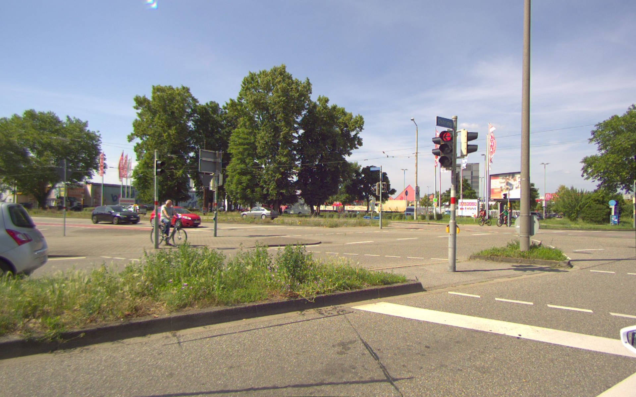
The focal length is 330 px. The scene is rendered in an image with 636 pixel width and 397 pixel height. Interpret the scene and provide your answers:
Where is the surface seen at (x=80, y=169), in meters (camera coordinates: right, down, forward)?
(-53.27, -6.62, 72.54)

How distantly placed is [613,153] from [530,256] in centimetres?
3995

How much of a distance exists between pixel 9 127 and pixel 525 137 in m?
91.9

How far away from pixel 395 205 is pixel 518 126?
67.5 meters

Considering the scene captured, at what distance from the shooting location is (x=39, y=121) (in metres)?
70.1

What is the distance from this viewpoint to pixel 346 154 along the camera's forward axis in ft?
169

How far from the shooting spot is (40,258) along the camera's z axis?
5.39 m

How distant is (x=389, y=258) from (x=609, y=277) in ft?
15.3

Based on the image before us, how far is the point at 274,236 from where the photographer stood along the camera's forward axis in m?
15.7

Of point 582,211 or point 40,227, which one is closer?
point 40,227

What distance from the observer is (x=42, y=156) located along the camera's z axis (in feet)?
210

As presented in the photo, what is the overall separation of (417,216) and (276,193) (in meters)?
21.0

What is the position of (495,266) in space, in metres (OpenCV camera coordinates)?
(4.15, 1.49, 7.72)

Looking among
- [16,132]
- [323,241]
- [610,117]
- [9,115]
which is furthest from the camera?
[9,115]

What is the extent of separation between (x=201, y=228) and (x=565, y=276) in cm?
1877

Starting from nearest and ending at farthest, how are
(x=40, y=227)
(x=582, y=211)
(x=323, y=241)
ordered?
(x=40, y=227) < (x=323, y=241) < (x=582, y=211)

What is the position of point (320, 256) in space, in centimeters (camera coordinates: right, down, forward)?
(-1, 154, 934)

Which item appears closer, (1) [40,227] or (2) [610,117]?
(1) [40,227]

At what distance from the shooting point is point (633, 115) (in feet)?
115

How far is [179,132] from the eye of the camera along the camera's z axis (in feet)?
184

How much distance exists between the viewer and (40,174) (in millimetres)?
67073

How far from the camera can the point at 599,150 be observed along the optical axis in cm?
3789

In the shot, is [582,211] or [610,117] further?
[582,211]
